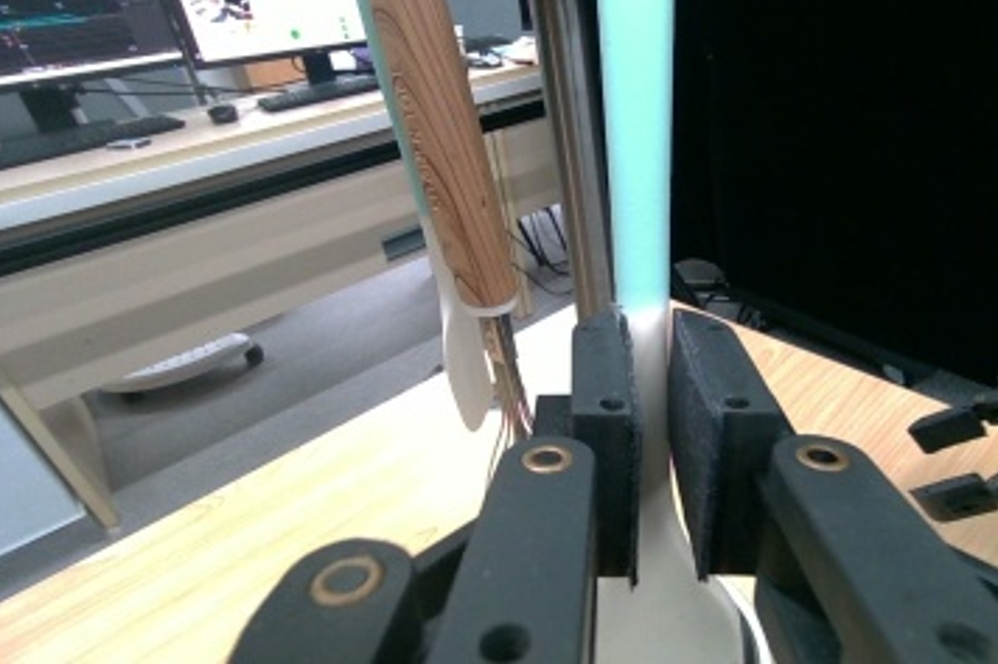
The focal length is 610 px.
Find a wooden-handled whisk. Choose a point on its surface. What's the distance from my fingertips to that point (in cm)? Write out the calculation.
Where the fingertips would meet: at (635, 368), depth ≈ 11.4 cm
Wooden-handled whisk: at (416, 46), depth ≈ 14.3 cm
Forward = object depth − fingertip depth = 14.3 − 11.4 = 2.9 cm
Right of the fingertips ≈ -4.9 cm
Down from the fingertips ≈ -7.4 cm
Distance = √(forward² + right² + down²) = √(2.9² + (-4.9)² + (-7.4)²) = 9.3 cm
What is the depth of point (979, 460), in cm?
46.2
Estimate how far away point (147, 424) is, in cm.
162.1
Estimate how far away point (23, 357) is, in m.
1.138
